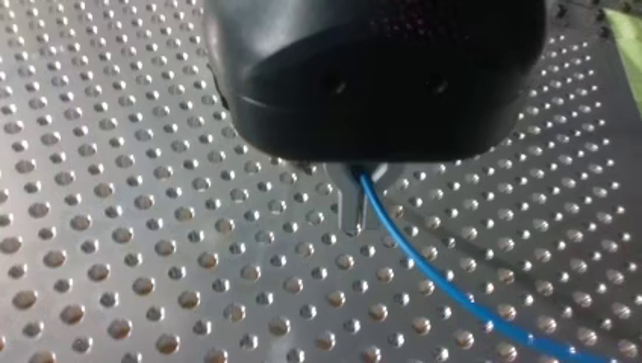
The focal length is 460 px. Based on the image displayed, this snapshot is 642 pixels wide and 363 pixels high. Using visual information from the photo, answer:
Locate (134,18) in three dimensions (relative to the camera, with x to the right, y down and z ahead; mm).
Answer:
(-128, -118, 307)

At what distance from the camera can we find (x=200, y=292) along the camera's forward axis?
0.20 meters

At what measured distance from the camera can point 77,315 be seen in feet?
0.61

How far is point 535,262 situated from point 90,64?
275 mm

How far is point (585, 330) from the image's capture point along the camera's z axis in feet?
0.73

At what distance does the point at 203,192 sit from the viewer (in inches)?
9.14

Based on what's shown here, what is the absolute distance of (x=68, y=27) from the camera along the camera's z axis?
29.0 centimetres

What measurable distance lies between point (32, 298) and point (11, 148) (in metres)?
0.09

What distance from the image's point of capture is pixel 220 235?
8.62 inches

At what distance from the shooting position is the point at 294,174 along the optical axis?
24.9cm

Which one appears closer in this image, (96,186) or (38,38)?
(96,186)

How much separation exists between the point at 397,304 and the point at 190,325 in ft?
0.30

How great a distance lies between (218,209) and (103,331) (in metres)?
0.07

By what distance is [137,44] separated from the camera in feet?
0.96

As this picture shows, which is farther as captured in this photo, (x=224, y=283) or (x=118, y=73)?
(x=118, y=73)

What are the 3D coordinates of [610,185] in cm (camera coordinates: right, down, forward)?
(17.7, -0.7, 28.8)

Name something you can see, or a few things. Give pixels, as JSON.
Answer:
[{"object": "blue cable", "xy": [430, 273]}]

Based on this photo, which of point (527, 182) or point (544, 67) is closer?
point (527, 182)
